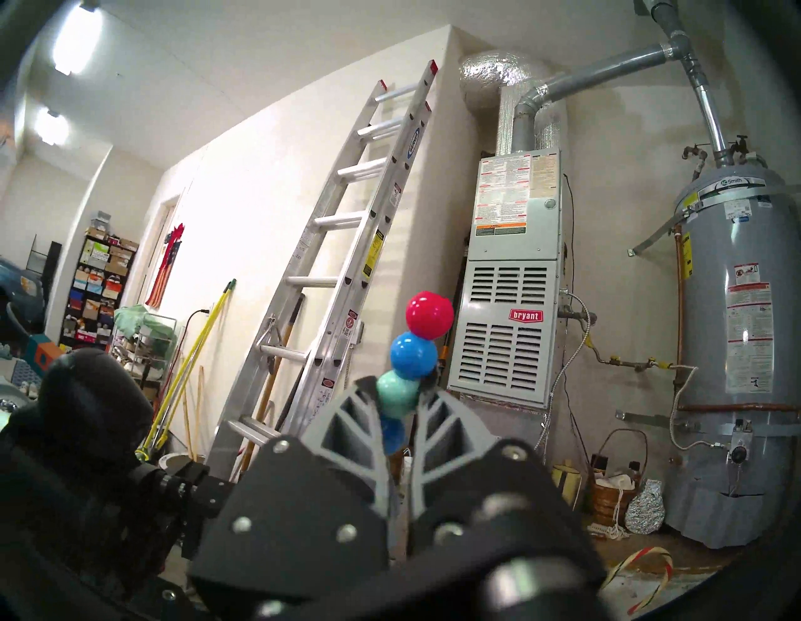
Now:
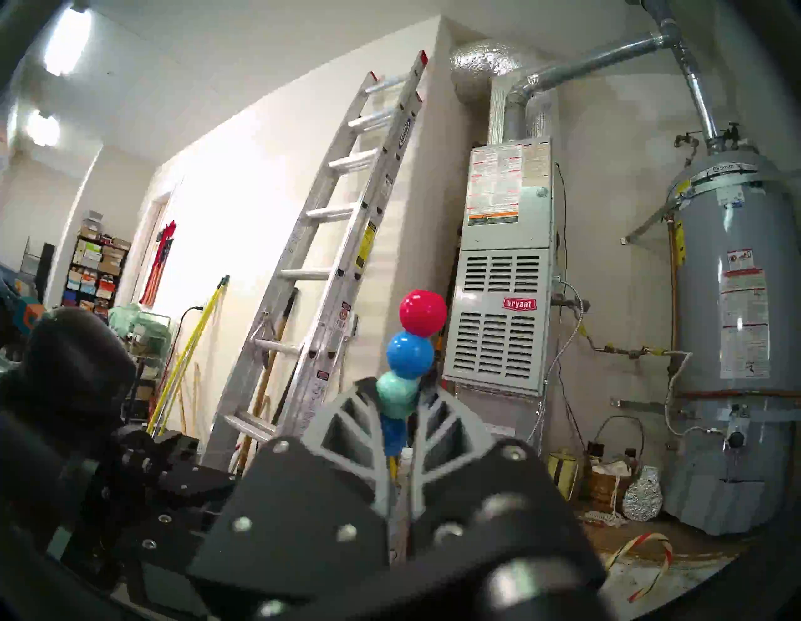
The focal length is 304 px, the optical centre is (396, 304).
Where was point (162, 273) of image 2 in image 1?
[169, 275]
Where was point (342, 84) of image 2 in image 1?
[352, 92]
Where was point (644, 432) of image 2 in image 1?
[648, 445]
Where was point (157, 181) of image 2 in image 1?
[166, 184]
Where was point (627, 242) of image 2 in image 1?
[634, 254]
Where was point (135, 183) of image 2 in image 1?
[144, 184]
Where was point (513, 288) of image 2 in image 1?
[520, 300]
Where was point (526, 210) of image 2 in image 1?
[534, 222]
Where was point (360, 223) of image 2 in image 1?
[368, 232]
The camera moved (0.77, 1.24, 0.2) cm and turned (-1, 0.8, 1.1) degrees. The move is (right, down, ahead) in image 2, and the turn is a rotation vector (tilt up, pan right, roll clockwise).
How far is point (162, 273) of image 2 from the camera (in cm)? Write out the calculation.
In image 1: (169, 275)
Lens distortion: too large to triangulate
Estimated depth ≈ 269.7 cm
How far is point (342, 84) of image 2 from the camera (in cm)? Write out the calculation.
In image 1: (352, 92)
Lens distortion: too large to triangulate
Estimated depth ≈ 192.6 cm
